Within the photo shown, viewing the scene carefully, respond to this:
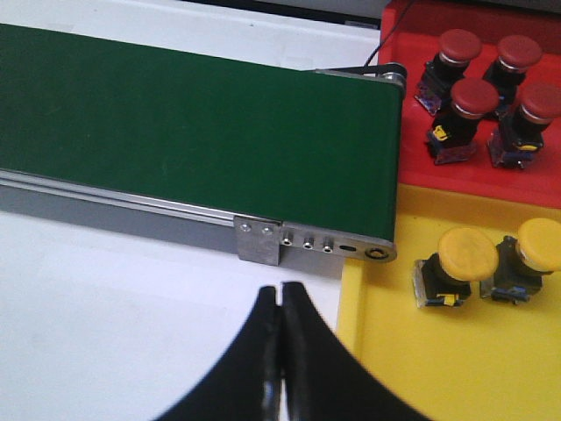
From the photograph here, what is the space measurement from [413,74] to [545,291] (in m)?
0.253

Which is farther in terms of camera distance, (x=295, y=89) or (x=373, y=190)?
(x=295, y=89)

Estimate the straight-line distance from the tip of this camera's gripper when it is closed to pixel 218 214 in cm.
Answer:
19.2

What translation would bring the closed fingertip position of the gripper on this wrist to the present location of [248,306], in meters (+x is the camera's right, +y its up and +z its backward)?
(-0.026, -0.051, -0.221)

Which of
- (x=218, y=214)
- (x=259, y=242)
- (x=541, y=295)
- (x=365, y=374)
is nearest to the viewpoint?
(x=365, y=374)

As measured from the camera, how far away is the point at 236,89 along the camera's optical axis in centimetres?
36.0

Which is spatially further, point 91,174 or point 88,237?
point 88,237

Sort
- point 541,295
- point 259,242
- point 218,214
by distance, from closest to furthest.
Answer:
point 218,214, point 259,242, point 541,295

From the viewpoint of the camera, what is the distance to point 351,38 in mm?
506

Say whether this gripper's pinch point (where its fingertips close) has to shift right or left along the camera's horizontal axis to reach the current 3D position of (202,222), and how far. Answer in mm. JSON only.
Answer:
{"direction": "left", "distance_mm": 57}

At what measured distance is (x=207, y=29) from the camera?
506mm

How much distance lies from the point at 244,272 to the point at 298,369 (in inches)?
11.04

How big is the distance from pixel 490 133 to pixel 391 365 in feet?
0.828

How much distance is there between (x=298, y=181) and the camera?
1.029 ft

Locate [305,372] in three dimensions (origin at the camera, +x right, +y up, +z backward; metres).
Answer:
(0.005, -0.029, -0.073)

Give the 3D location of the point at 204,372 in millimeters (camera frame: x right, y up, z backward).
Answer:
(-52, -123, -311)

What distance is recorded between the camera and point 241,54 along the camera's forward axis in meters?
0.485

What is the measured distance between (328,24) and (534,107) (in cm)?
26.1

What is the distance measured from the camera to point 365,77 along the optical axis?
370 mm

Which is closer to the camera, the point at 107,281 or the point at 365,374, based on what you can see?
the point at 365,374

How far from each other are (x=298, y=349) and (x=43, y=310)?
314mm

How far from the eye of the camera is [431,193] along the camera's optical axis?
1.183 ft

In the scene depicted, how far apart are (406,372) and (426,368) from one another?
1.5 centimetres

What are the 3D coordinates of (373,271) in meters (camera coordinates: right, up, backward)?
(0.078, -0.058, -0.351)

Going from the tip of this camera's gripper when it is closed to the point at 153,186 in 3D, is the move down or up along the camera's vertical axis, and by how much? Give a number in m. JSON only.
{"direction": "up", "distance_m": 0.042}

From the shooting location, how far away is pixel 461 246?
279 mm

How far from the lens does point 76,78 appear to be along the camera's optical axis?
1.186ft
